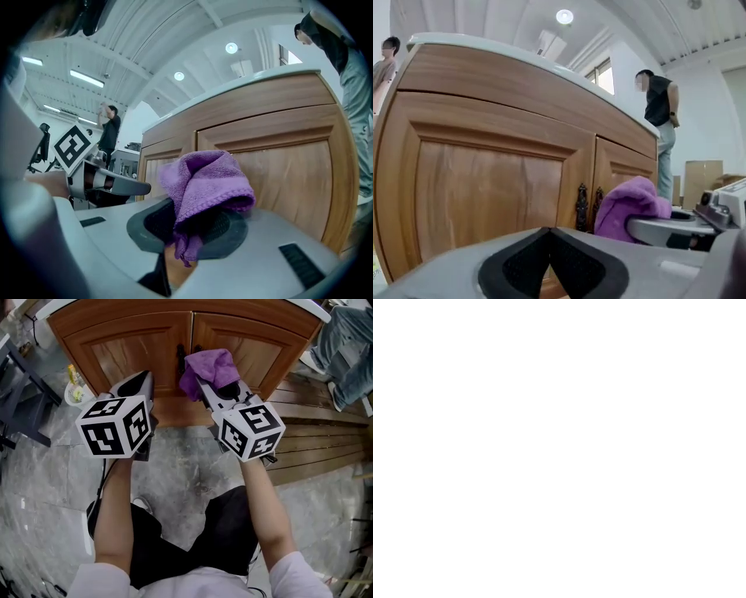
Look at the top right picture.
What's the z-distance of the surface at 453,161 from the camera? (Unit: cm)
10.1 centimetres.

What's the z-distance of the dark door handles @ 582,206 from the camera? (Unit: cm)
15.9 centimetres.

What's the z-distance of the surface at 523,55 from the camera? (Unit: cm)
15.0 centimetres.

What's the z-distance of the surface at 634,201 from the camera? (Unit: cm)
12.4 centimetres.

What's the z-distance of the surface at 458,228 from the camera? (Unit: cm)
8.9 centimetres.

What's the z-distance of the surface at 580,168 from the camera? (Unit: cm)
17.0 centimetres.

